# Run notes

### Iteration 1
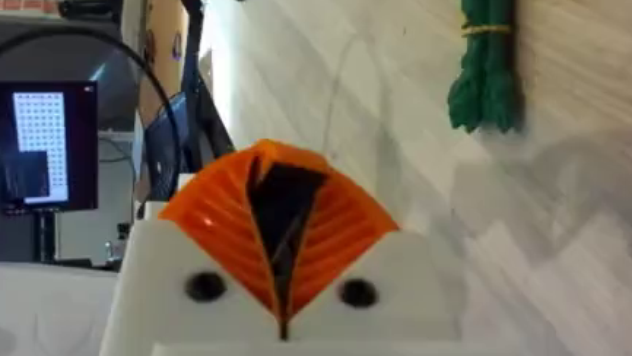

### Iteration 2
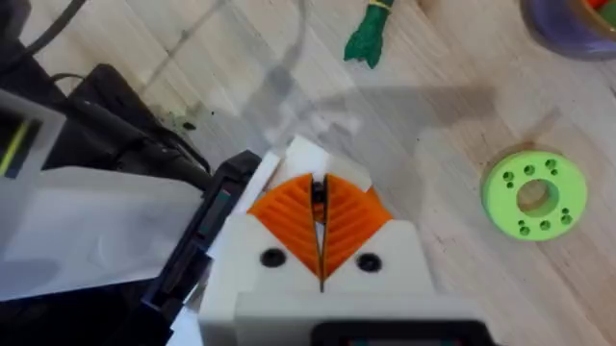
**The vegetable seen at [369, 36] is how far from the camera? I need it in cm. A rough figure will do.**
About 32 cm.

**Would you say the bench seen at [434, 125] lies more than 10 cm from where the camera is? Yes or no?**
Yes.

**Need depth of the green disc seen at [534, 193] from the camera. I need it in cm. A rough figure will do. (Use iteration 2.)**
It's roughly 35 cm from the lens.

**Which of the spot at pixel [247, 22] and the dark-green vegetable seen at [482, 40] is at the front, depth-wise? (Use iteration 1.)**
The dark-green vegetable seen at [482, 40] is the nearer one.

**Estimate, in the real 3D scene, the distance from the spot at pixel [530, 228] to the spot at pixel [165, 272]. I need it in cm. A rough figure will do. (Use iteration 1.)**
That's roughly 21 cm.

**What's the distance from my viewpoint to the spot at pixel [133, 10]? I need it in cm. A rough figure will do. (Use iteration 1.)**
It's roughly 217 cm from the lens.

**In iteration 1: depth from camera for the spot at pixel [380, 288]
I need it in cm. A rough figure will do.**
The depth is 14 cm.

